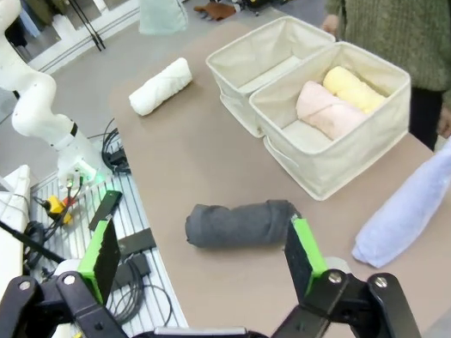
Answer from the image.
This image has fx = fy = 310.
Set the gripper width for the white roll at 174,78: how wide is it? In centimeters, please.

8

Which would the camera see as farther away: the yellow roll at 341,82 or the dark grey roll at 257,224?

yellow roll

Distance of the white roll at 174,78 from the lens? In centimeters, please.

95

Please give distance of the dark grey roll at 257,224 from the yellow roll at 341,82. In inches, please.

15

